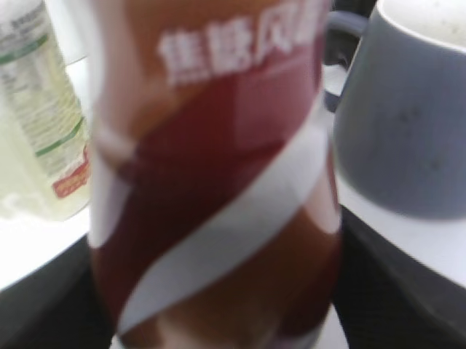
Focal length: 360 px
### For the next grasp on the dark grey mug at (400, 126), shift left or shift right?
Going by the photo, right.

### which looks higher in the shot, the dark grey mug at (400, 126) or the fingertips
In the shot, the dark grey mug at (400, 126) appears higher than the fingertips.

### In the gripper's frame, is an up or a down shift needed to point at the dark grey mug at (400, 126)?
You'd move up.

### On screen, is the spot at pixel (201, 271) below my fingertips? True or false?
True.

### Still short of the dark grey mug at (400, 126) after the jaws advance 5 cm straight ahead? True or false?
false

